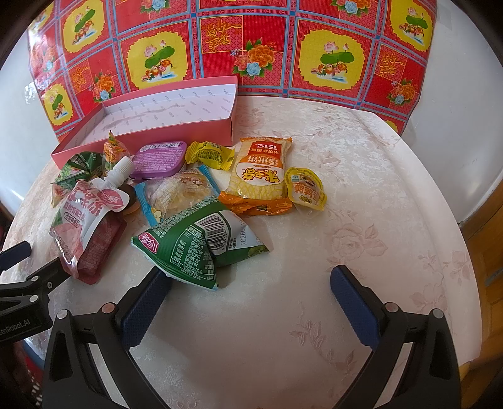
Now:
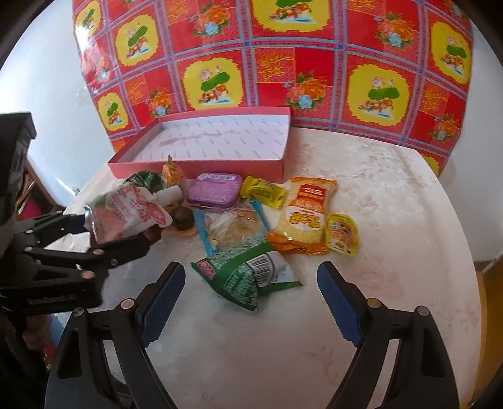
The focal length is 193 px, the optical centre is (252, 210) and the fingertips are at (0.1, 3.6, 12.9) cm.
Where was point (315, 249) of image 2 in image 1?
[277, 207]
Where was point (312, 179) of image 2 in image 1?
[265, 137]
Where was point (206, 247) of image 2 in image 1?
[150, 221]
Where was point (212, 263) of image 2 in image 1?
[154, 233]
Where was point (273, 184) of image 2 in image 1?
[221, 146]
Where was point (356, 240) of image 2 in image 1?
[323, 195]
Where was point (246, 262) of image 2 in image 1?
[194, 223]
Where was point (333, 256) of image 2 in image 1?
[300, 215]
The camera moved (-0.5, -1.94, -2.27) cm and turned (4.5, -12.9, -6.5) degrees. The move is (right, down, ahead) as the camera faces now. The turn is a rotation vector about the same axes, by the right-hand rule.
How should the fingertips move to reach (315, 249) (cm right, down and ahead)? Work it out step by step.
In image 1: (277, 207)
Lens distortion: too large to triangulate
Depth by eye ~ 14.1 cm
Right of the camera ~ 4.9 cm
Down from the camera ~ 3.0 cm
From the fingertips = (right, down, depth) - fingertips = (4.9, 3.0, 14.1) - (0.1, 3.6, 12.9) = (4.8, -0.6, 1.2) cm
Between the fingers? maybe
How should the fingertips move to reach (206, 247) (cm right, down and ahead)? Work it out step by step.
In image 1: (150, 221)
Lens distortion: noticeable, but triangulation still works here
Corrected for the turn = (150, 221) rotated by (-4.5, 12.9, 6.5) degrees = (199, 226)
Disparity in y = 226 - 247 = -21 px
Pixels from centre = 226 - 210 = 16 px
Depth = (focal length * move down - pixels from centre * move ahead) / disparity = (193 * (-1.94) - 16 * (-2.27)) / (-21) = (-374.42 - (-36.32)) / (-21) = -338.1 / (-21) = 16.1 cm
Right of the camera ~ -4.0 cm
Down from the camera ~ 3.1 cm
From the fingertips = (right, down, depth) - fingertips = (-4.0, 3.1, 16.1) - (0.1, 3.6, 12.9) = (-4.1, -0.5, 3.2) cm
Between the fingers? no
